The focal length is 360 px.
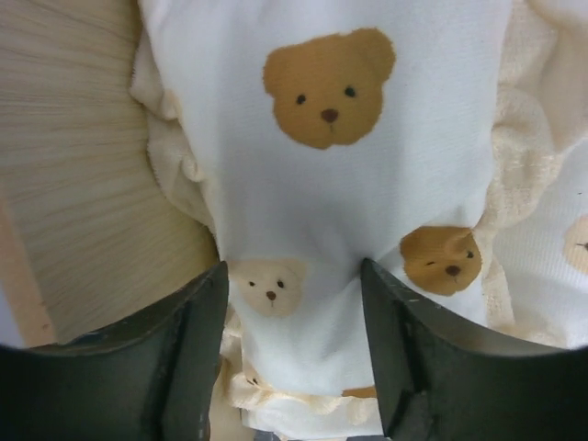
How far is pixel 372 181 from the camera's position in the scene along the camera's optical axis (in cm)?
11.9

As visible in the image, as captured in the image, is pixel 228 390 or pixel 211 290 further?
pixel 228 390

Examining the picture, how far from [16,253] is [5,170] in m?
0.024

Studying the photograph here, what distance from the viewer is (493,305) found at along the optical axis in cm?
14.9

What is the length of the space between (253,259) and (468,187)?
3.21 inches

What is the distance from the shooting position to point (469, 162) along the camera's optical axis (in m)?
0.116

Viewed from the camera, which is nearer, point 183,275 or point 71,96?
point 71,96

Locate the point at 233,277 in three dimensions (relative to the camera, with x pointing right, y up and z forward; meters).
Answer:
(-0.027, -0.023, 0.146)

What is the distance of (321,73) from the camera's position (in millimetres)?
107

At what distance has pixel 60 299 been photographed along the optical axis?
0.116m

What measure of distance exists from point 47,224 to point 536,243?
177mm

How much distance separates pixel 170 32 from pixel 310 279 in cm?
9.8

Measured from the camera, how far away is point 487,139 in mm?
115

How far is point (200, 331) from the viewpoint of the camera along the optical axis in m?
0.103

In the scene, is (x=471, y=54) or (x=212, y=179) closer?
(x=471, y=54)

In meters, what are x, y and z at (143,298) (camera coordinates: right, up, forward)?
(-0.068, -0.033, 0.156)

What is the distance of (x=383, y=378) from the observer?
11.0cm
